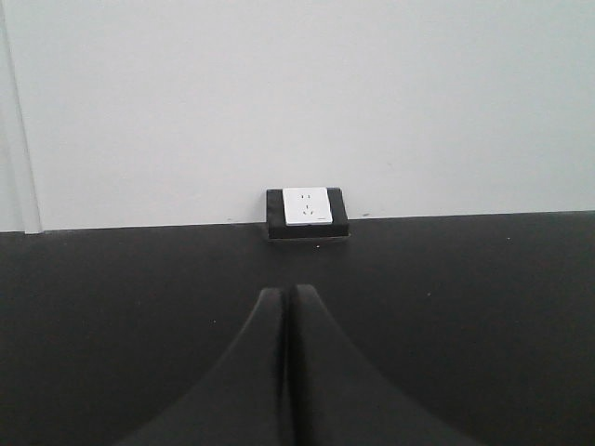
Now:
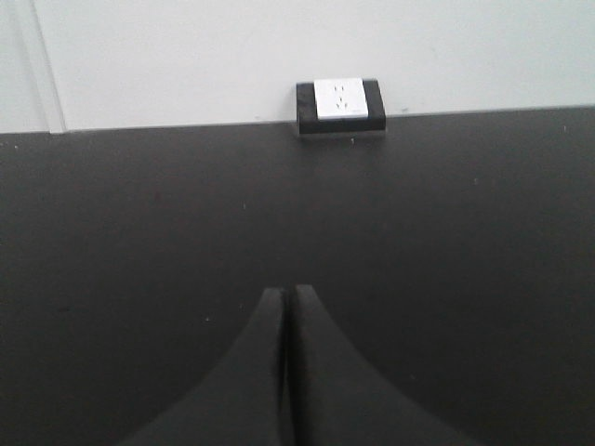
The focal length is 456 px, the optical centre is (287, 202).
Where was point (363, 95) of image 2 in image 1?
[327, 203]
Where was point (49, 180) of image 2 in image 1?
[22, 288]
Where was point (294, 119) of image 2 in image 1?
[264, 222]
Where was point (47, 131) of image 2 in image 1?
[23, 231]
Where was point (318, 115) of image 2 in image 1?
[286, 221]
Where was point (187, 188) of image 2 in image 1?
[159, 298]
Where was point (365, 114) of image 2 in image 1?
[330, 221]
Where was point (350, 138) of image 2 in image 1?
[316, 245]
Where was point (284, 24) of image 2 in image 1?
[255, 139]
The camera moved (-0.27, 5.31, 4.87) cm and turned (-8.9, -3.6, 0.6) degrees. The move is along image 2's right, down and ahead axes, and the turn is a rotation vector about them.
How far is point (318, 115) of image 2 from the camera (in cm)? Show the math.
Match in image 1: (286, 221)
Lens distortion: small
With the camera's turn undone = (286, 221) rotated by (8.9, 3.6, -0.6) degrees = (315, 150)
Disparity in y = 150 − 115 = 35 px
Pixels from centre = 150 − 202 = -52 px
Depth = (focal length × move down − pixels from centre × move ahead) / disparity = (456 × 5.31 − (-52) × 4.87) / 35 = (2421.36 − (-253.24)) / 35 = 2674.6 / 35 = 76.4 cm
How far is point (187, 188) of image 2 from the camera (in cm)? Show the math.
Match in image 1: (159, 298)
Lens distortion: small
With the camera's turn undone = (159, 298) rotated by (8.9, 3.6, -0.6) degrees = (192, 226)
Disparity in y = 226 − 188 = 38 px
Pixels from centre = 226 − 202 = 24 px
Depth = (focal length × move down − pixels from centre × move ahead) / disparity = (456 × 5.31 − 24 × 4.87) / 38 = (2421.36 − 116.88) / 38 = 2304.48 / 38 = 60.6 cm
